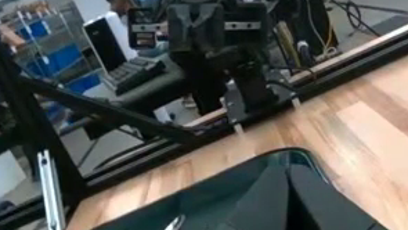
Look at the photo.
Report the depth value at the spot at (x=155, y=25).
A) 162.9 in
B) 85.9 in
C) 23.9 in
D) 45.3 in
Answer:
C)
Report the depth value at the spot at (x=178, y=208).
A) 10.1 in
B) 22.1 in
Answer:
B)
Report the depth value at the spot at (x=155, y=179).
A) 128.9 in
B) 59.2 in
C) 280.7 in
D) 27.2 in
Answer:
D)
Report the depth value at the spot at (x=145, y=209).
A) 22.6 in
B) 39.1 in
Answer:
A)
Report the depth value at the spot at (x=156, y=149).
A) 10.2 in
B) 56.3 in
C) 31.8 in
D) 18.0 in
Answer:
C)
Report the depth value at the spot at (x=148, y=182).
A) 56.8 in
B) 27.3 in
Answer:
B)
